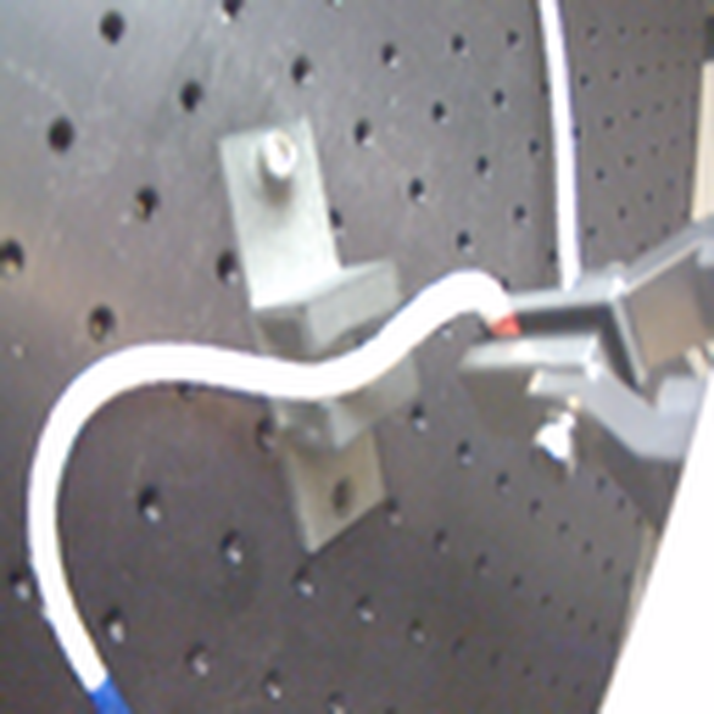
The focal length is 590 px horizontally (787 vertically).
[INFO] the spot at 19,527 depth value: 112 mm.
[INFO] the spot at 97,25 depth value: 120 mm.
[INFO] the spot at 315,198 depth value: 156 mm.
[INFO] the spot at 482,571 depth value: 206 mm.
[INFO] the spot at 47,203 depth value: 115 mm.
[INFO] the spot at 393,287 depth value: 142 mm.
